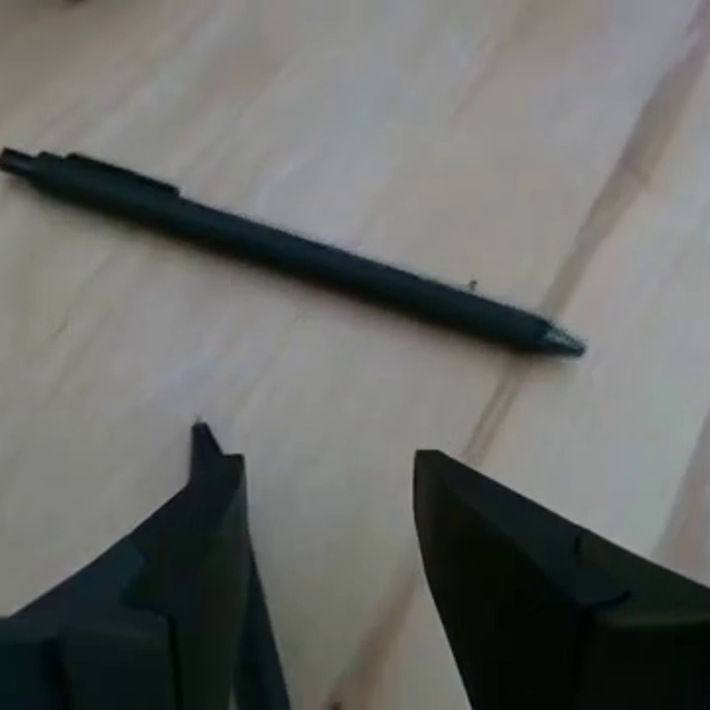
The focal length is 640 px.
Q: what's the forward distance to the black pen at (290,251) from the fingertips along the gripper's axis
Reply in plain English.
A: The fingertips would come level with the black pen at (290,251) after a forward move of 2.1 inches.
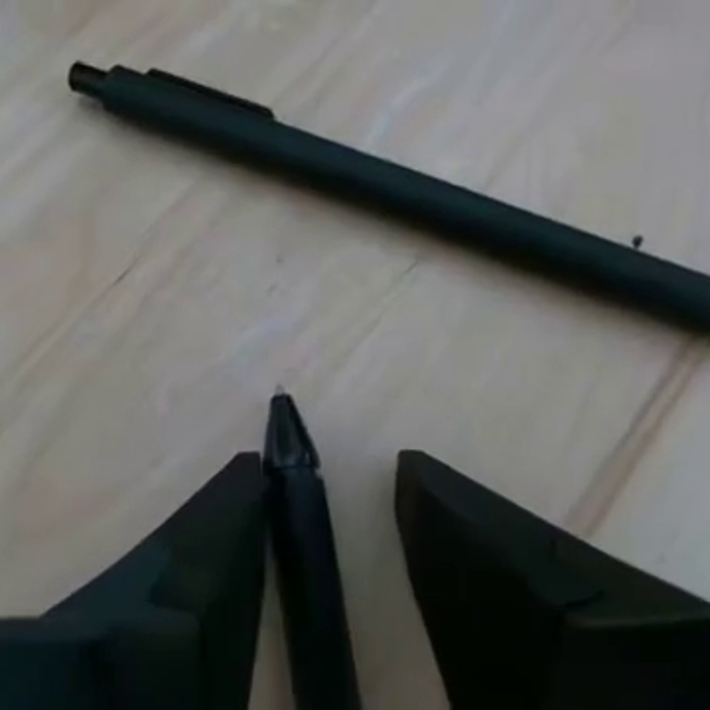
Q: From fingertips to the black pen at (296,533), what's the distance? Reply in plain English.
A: Right now, the black pen at (296,533) is 0.6 inches from the gripper tips.
